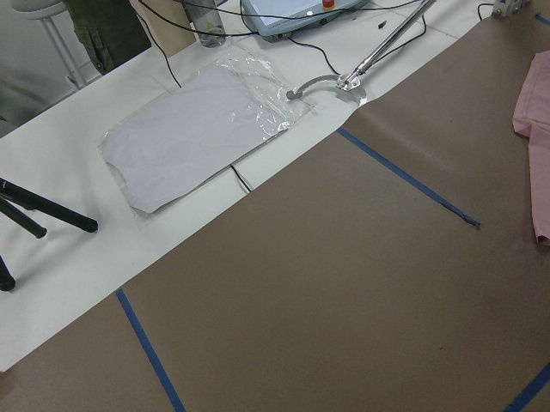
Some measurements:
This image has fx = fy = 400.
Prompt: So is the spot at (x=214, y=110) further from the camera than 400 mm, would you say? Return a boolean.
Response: True

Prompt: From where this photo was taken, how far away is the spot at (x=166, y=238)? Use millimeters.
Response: 709 mm

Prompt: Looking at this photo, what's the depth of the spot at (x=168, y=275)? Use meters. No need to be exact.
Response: 0.55 m

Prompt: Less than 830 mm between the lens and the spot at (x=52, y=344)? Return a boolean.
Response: True

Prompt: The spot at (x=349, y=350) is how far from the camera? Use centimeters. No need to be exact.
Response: 44 cm

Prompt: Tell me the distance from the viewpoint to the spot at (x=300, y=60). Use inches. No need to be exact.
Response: 36 in

